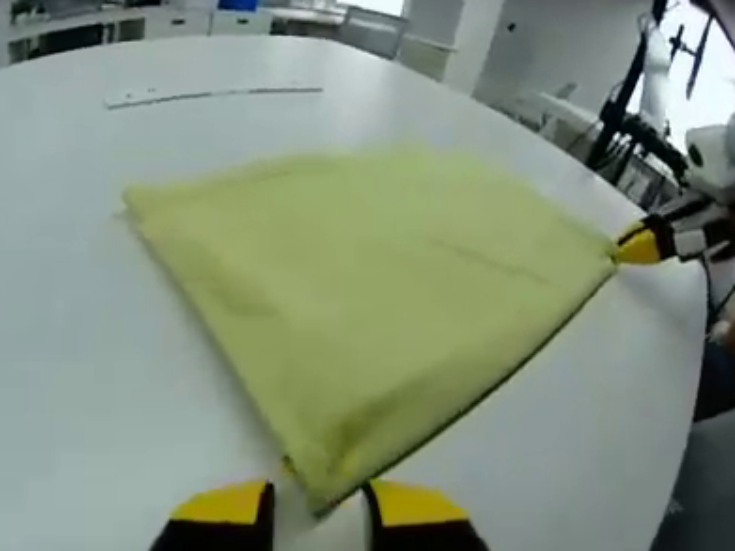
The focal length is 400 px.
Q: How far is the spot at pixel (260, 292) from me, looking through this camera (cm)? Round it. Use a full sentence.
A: The distance from the camera to the spot at pixel (260, 292) is 18 centimeters.
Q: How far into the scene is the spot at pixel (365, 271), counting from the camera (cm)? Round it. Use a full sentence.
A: In camera coordinates, the spot at pixel (365, 271) has a depth of 22 centimeters.
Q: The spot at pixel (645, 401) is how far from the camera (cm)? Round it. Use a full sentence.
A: The camera sees the spot at pixel (645, 401) at a depth of 21 centimeters.
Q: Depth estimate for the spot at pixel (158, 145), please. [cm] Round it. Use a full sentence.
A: Measured from the camera, the spot at pixel (158, 145) is 29 centimeters away.
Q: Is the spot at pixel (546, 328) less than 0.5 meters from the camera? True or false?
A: True
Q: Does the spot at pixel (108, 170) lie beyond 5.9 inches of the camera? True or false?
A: True
